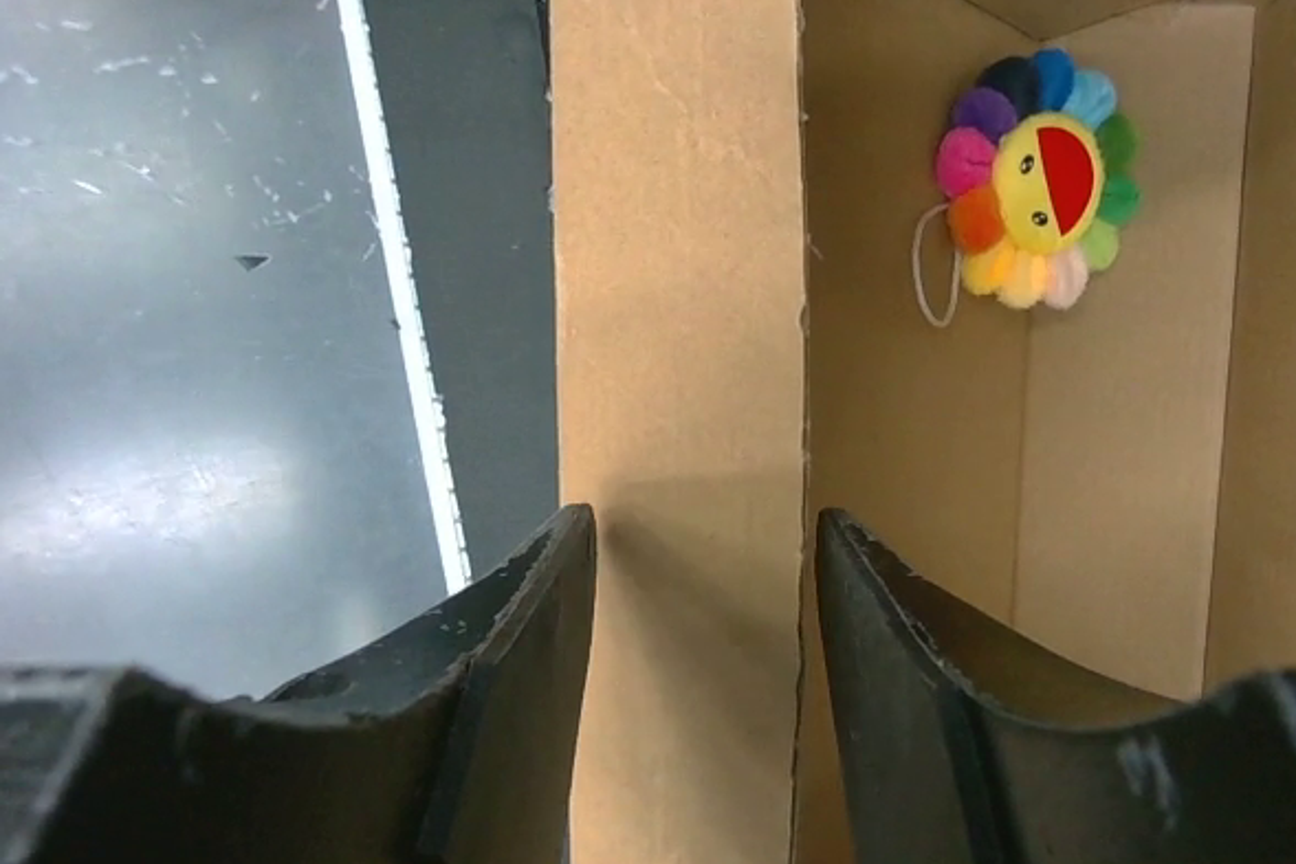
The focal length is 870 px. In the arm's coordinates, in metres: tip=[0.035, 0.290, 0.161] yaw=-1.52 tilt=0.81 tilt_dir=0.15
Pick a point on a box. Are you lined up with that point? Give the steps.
Box: at (1151, 475)
Where the gripper would land, going straight down: (702, 521)
Offset right in the picture ≈ 0.125 m
Offset up in the picture ≈ -0.010 m, after correcting for the viewing angle (in raw pixels, the point is above the landing spot)
Picture right, in the arm's axes = (cos(yaw), sin(yaw)) = (cos(-1.52), sin(-1.52)) = (0.051, -0.999)
Picture up, in the arm's axes = (-sin(yaw), cos(yaw)) = (0.999, 0.051)
Move = offset right × picture right + offset up × picture up = 0.125 × (0.051, -0.999) + (-0.010) × (0.999, 0.051) = (-0.004, -0.125) m
Target = tip + move = (0.035, 0.290) + (-0.004, -0.125) = (0.031, 0.165) m
Distance to move = √((-0.004)² + (-0.125)²) = 0.125 m
Lined up (within 0.02 m)? 0.125 ≥ 0.02, so no
